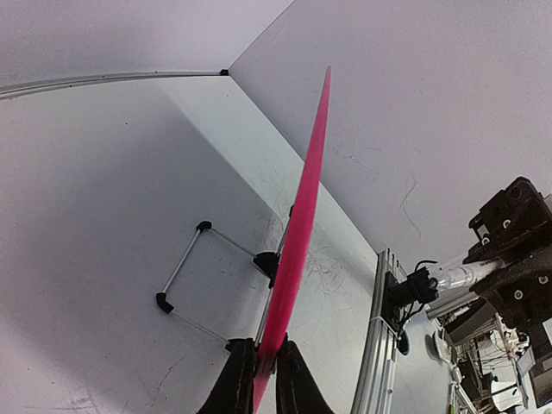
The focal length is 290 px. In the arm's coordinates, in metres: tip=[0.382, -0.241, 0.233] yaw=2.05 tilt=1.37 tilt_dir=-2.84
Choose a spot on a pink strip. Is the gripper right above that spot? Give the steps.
Pink strip: at (296, 247)
Spot straight below the gripper: (109, 395)
Offset right in the image ≈ -0.022 m (measured parallel to the ground, though from here the point appears right of the landing spot)
Offset up in the image ≈ 0.012 m
Image right, in the arm's axes = (cos(yaw), sin(yaw)) = (cos(2.05), sin(2.05)) = (-0.461, 0.887)
Image up, in the arm's axes = (-sin(yaw), cos(yaw)) = (-0.887, -0.461)
Move = offset right × image right + offset up × image up = -0.022 × (-0.461, 0.887) + 0.012 × (-0.887, -0.461) = (-0.001, -0.025) m
New position = tip + move = (0.382, -0.241) + (-0.001, -0.025) = (0.381, -0.266) m
Length of the move = √((-0.001)² + (-0.025)²) = 0.025 m
Lined up (within 0.02 m)? 0.025 ≥ 0.02, so no
